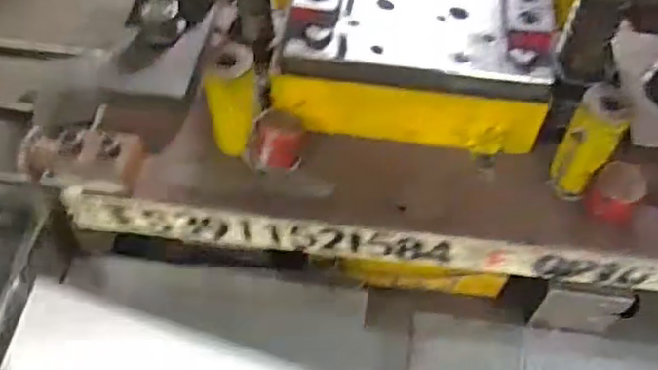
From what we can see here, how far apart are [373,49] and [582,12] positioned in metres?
0.18

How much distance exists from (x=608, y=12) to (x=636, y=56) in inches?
4.45

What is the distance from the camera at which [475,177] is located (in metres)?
0.55

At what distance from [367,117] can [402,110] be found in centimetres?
3.1

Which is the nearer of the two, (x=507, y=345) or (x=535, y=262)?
(x=535, y=262)

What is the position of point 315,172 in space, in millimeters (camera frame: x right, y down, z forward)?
(-10, -11, 571)

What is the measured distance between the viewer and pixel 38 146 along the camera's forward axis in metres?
0.54

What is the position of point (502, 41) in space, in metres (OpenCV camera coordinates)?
(0.149, -0.121, 0.535)

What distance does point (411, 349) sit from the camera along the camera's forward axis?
0.60m

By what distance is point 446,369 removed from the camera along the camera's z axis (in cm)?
59.2

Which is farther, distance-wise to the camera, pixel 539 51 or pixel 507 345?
pixel 507 345

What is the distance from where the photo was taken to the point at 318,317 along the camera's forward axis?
689 millimetres

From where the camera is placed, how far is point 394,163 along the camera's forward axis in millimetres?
567

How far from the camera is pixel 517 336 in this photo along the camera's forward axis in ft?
2.03

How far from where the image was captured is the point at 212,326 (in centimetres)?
66.7

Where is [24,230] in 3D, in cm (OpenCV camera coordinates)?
(-24.5, 3.8, 53.2)

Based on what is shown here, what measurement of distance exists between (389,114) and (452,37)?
0.09m

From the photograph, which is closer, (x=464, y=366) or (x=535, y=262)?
(x=535, y=262)

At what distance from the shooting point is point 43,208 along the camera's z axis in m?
0.55

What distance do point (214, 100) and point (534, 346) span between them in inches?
14.96

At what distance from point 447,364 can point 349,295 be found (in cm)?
13.9
